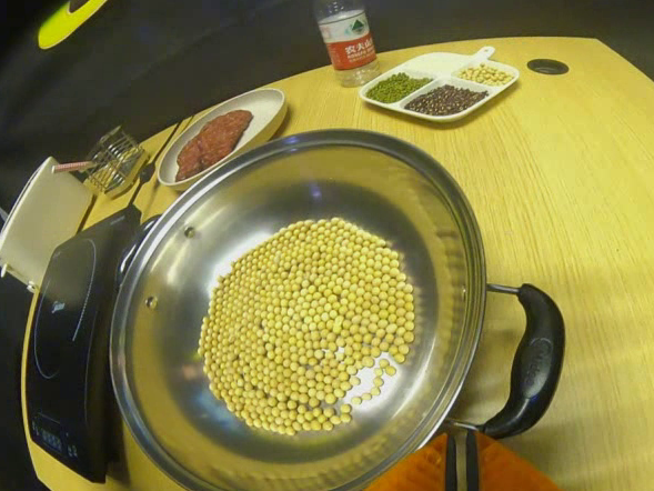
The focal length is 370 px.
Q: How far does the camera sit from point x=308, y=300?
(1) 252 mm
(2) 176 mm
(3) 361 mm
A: (1)
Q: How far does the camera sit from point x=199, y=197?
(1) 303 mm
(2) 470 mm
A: (1)
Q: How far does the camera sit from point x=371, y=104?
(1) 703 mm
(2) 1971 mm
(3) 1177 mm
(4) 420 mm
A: (4)
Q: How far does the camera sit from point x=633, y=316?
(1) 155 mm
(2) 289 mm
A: (1)
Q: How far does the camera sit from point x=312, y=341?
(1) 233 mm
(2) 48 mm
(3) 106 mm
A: (1)
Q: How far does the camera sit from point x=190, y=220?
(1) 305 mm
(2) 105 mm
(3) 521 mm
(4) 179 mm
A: (1)
